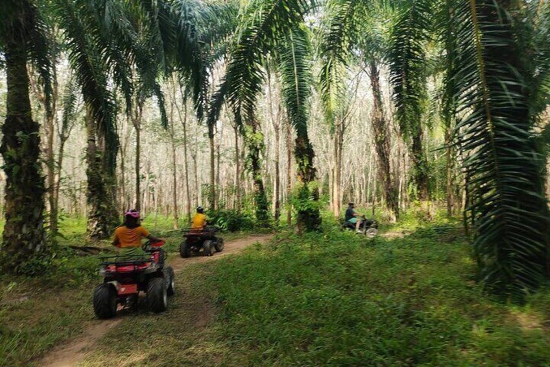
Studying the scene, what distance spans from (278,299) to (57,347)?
2953mm

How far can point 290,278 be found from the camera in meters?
6.86

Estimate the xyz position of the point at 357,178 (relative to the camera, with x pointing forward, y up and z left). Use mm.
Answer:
(45688, 635, -10035)

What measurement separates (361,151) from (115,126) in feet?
120

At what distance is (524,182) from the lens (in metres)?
4.01

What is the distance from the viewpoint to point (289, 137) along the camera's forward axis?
2003 cm

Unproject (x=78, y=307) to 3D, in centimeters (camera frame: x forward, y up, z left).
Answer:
(618, -205, 326)

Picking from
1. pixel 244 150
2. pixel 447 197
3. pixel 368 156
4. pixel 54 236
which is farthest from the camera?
pixel 368 156

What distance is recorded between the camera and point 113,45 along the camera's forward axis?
10.4 metres

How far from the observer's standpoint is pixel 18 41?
7699 mm

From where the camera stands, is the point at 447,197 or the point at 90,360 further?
the point at 447,197

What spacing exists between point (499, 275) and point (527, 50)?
8.65 feet

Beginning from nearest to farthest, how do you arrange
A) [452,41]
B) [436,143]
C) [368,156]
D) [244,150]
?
1. [452,41]
2. [244,150]
3. [436,143]
4. [368,156]

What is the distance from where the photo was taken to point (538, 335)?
339 cm

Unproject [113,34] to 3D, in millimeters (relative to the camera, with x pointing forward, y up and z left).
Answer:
(10258, 4097, 4426)

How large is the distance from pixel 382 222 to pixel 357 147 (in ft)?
94.9

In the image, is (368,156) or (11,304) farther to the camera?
(368,156)

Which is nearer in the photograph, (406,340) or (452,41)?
(406,340)

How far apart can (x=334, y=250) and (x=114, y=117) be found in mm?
6945

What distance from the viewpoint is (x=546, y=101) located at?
444cm

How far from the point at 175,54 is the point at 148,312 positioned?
589 cm

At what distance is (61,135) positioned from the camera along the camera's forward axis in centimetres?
1745

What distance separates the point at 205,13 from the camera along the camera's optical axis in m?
13.5
